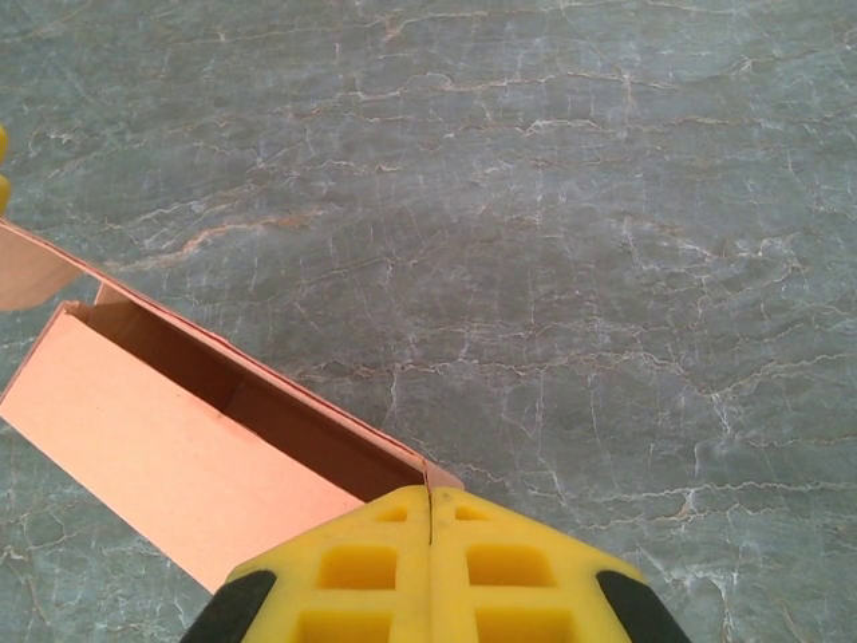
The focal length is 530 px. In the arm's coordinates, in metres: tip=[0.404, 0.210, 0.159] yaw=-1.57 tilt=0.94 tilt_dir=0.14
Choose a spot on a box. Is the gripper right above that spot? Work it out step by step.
Box: pixel (176, 457)
Where the gripper would land: (497, 554)
Offset right in the picture ≈ -0.079 m
Offset up in the picture ≈ 0.020 m
Picture right, in the arm's axes = (cos(yaw), sin(yaw)) = (cos(-1.57), sin(-1.57)) = (0.001, -1.000)
Picture up, in the arm's axes = (-sin(yaw), cos(yaw)) = (1.000, 0.001)
Move = offset right × picture right + offset up × picture up = -0.079 × (0.001, -1.000) + 0.020 × (1.000, 0.001) = (0.020, 0.079) m
New position = tip + move = (0.404, 0.210) + (0.020, 0.079) = (0.424, 0.289) m
Distance to move = √(0.020² + 0.079²) = 0.081 m
Lined up (within 0.02 m)? 0.081 ≥ 0.02, so no
